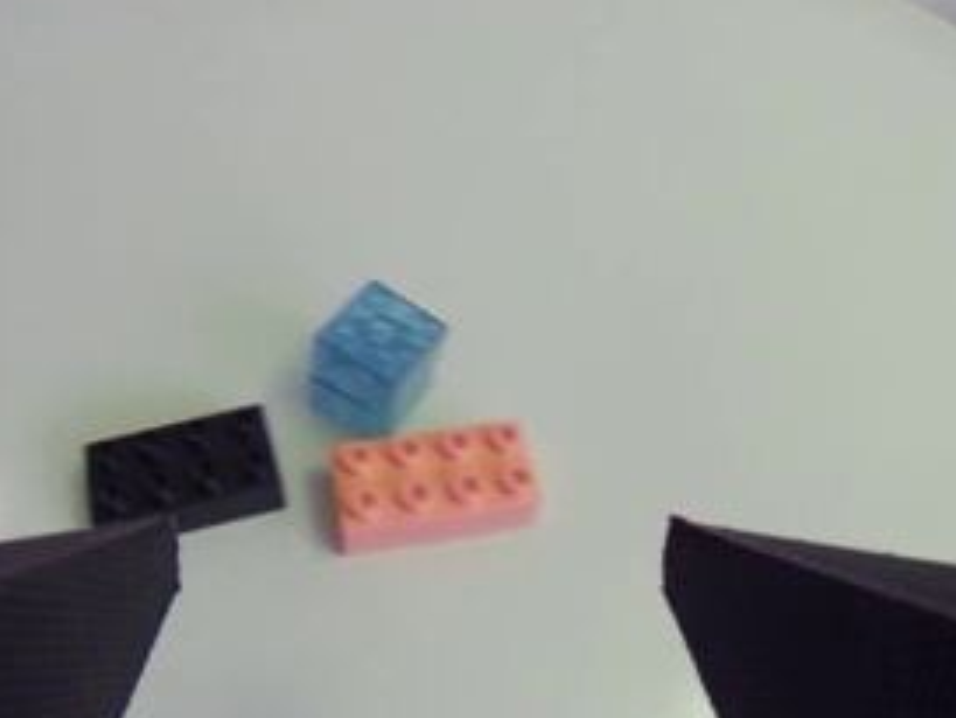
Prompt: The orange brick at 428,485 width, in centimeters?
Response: 3.5 cm

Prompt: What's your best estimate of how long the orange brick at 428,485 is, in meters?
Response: 0.062 m

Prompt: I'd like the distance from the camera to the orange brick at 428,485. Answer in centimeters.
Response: 24.0 cm

